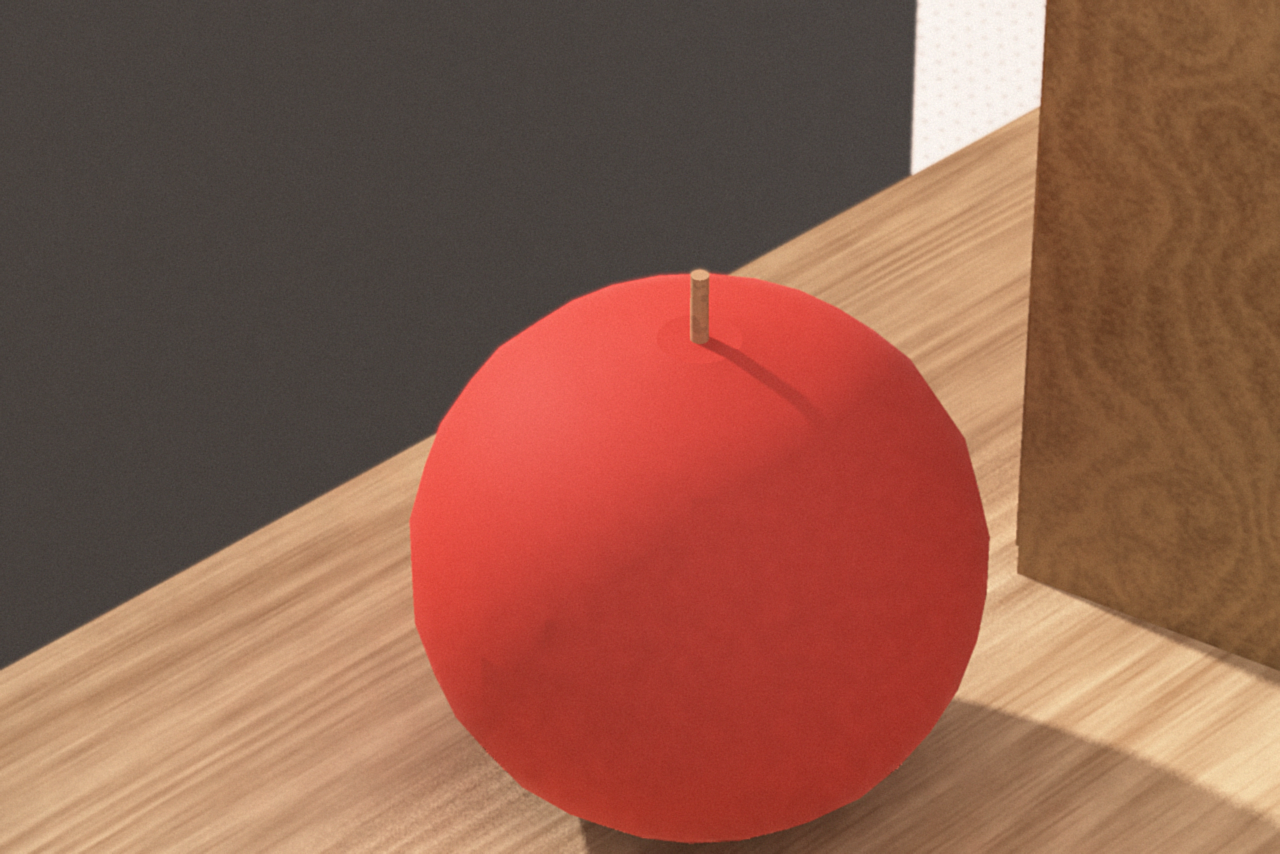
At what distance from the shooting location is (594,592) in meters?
0.590

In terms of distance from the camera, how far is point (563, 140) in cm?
111.1

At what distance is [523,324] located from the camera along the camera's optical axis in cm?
113.1

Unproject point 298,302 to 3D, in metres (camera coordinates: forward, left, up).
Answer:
(1.069, 0.080, 0.029)

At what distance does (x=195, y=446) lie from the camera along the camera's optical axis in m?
1.066

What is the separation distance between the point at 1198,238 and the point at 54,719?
177 mm

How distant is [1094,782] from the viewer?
25.34 inches

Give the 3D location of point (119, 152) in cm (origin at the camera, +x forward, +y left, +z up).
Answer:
(100.6, 11.5, 6.0)

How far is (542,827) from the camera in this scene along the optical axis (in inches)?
25.06

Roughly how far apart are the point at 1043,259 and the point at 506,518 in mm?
98

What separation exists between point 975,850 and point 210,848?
0.348ft

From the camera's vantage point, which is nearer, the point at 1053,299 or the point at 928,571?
the point at 928,571

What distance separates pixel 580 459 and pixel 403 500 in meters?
0.108

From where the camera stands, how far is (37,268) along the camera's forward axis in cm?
100.4

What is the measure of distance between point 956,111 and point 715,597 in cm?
161.8

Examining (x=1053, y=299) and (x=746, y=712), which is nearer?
(x=746, y=712)

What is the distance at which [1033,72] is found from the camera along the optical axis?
221.8 centimetres

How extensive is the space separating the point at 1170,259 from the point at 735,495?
84 millimetres

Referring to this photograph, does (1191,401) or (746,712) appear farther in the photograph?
(1191,401)

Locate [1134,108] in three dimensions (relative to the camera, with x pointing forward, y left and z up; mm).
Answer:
(625, -68, 44)

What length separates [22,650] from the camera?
105.4 centimetres
